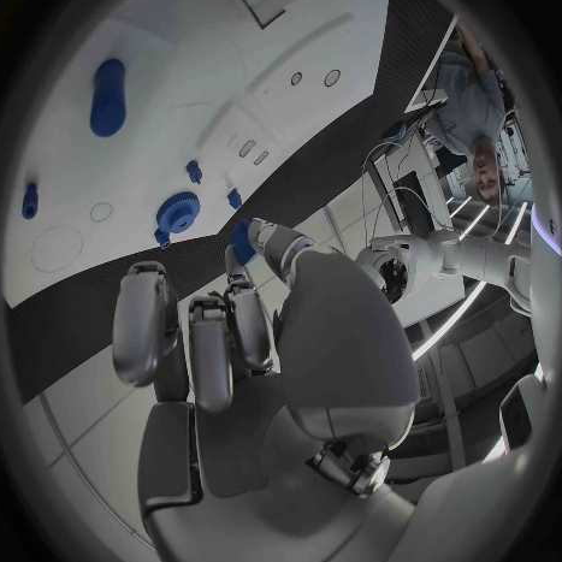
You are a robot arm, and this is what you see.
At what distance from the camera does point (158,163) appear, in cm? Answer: about 10.5 cm
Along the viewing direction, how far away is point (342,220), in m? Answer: about 1.341 m
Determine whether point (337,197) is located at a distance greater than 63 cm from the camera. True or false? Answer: true
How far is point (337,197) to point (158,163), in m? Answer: about 1.413 m
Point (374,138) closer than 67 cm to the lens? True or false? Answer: true
